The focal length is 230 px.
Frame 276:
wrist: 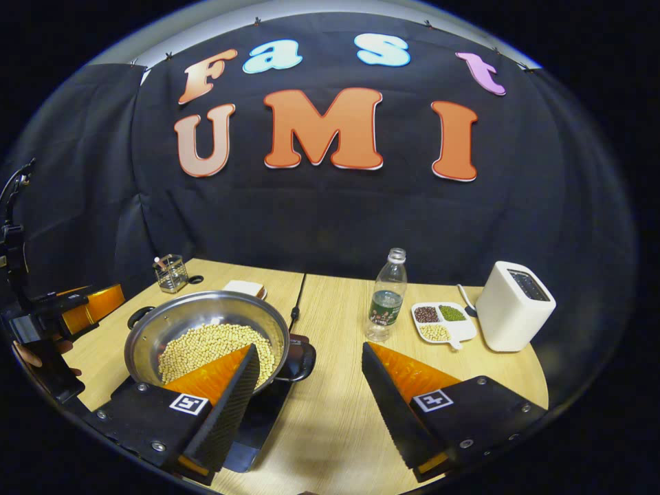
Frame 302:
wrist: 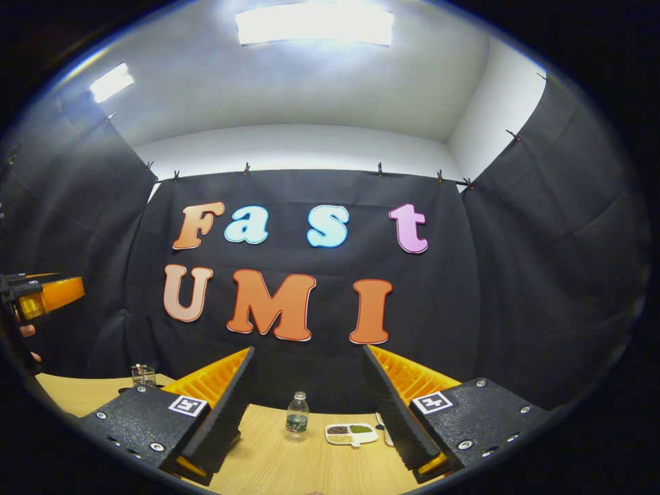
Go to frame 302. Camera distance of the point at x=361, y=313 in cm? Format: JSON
{"estimate_cm": 74.1}
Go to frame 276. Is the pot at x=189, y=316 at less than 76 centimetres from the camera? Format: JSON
{"estimate": true}
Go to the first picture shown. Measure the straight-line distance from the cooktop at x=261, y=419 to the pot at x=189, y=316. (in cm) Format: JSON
{"estimate_cm": 23.5}
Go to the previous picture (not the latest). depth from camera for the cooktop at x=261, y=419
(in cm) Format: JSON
{"estimate_cm": 19.4}
